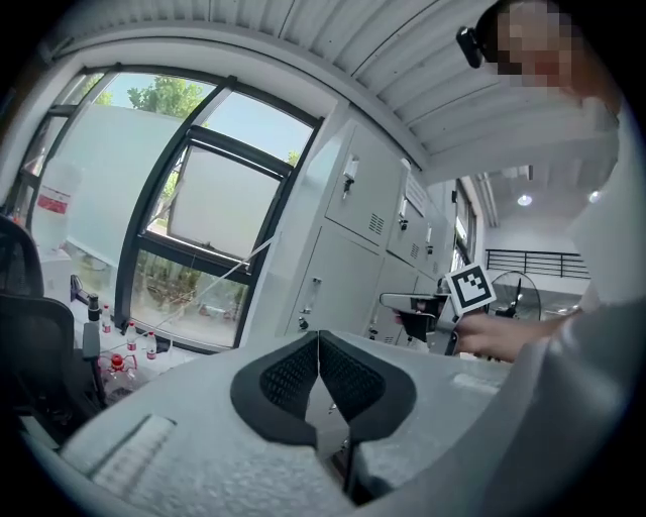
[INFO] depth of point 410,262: 65.9cm
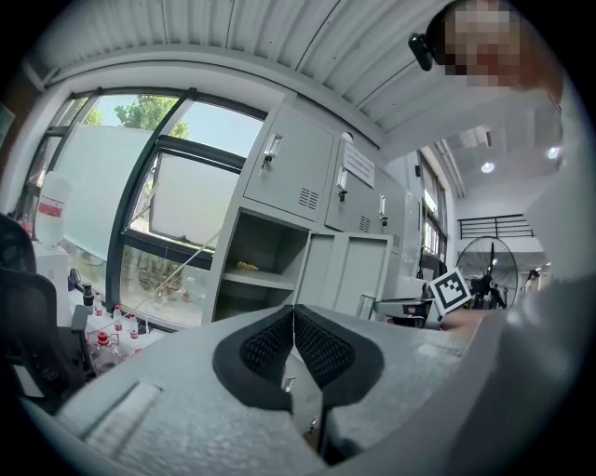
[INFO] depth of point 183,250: 87.1cm
